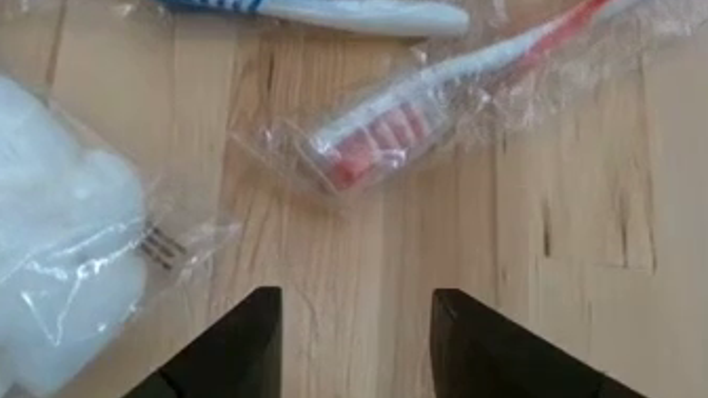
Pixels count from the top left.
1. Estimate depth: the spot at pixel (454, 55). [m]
The camera is 0.203 metres from the spot at pixel (454, 55).
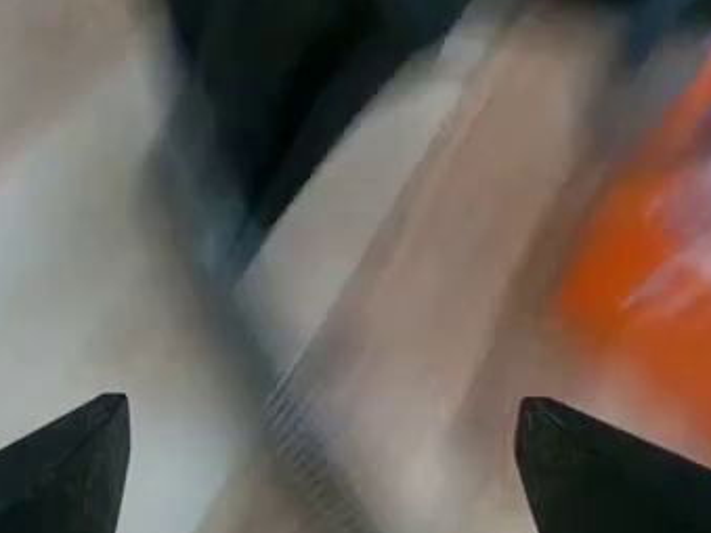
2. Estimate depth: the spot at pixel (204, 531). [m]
The camera is 0.141 metres from the spot at pixel (204, 531).
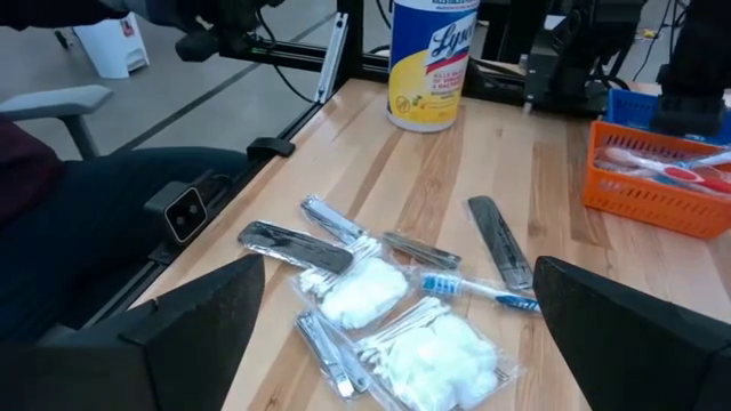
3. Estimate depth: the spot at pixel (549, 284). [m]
The camera is 0.099 metres from the spot at pixel (549, 284).
